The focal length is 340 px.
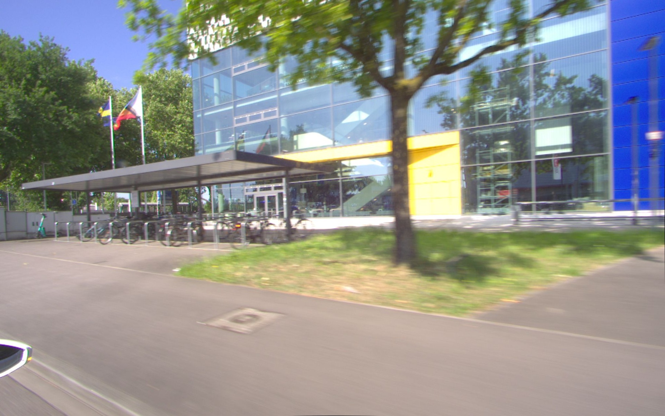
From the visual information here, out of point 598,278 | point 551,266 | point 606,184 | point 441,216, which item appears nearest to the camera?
point 598,278

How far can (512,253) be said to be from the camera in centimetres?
757

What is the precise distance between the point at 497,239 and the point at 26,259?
13.7 meters

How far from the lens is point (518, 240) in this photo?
9153 mm

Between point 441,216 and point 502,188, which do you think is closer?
point 502,188

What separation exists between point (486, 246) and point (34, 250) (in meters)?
14.8

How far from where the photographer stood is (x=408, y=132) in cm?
670

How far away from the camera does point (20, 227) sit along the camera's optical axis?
56.1ft

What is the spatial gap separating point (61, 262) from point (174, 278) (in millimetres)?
4751

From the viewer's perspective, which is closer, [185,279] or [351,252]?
[185,279]

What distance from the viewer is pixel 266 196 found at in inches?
1201

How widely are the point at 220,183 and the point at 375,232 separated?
8.39 m

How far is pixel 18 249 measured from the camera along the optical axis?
40.8 feet

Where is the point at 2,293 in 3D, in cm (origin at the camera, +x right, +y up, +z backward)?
(-579, -134, -596)

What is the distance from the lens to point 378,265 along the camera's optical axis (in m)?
6.95

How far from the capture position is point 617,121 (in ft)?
56.8

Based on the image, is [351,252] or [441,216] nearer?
[351,252]

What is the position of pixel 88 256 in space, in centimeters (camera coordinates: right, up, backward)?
(-737, -121, -1027)

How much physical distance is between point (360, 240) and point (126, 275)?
6.30 metres

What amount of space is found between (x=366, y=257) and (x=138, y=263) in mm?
5771

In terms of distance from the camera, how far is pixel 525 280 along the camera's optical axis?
540 centimetres

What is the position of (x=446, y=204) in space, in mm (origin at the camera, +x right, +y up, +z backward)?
(7298, 589, -21886)

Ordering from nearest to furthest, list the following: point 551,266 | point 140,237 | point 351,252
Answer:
point 551,266
point 351,252
point 140,237
